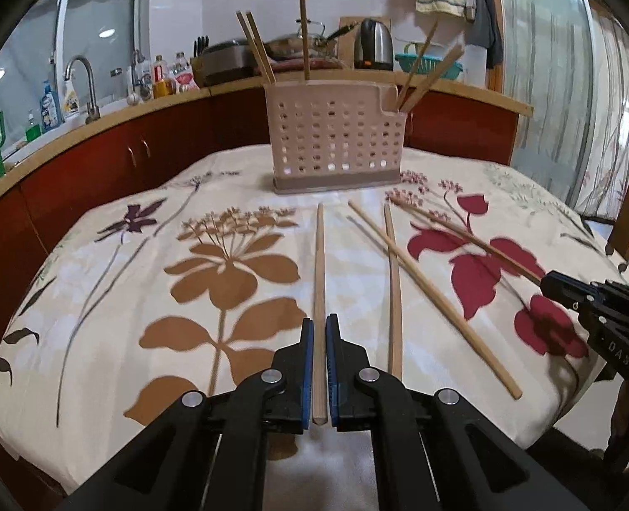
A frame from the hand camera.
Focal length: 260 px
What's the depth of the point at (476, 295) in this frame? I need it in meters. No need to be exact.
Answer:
Close to 0.18 m.
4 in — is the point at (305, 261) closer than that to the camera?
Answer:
no
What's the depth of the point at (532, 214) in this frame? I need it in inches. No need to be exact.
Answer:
I'd say 12 in.
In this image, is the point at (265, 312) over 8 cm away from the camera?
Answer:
yes
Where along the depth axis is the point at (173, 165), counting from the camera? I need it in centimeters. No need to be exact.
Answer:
I'd say 78 cm.
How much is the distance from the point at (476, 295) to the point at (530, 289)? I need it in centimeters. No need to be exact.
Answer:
My estimate is 7 cm.
